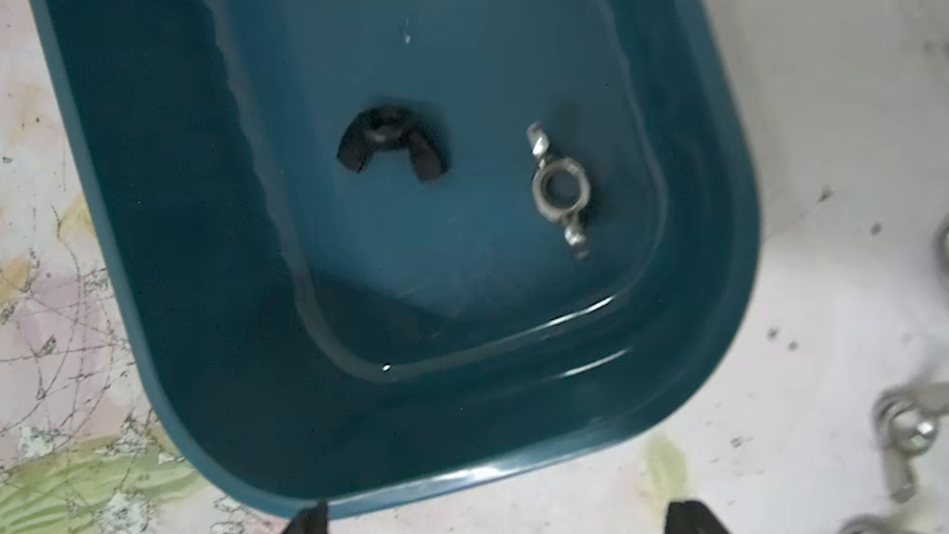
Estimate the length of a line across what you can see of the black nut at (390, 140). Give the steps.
Actual span ≈ 3.4 cm
Opposite edges: (343, 134), (437, 146)
Span in the image = √((437 - 343)² + (146 - 134)²) = 95 px
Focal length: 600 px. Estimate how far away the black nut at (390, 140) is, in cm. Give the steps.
Distance from the camera = focal length × actual span / span in the image = 600 × 3.4 / 95 = 21.5 cm
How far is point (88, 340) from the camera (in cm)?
24.9
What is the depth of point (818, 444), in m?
0.18
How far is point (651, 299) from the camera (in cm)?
18.6
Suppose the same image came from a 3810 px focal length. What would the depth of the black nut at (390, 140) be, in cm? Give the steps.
Distance from the camera = focal length × actual span / span in the image = 3810 × 3.4 / 95 = 136.4 cm
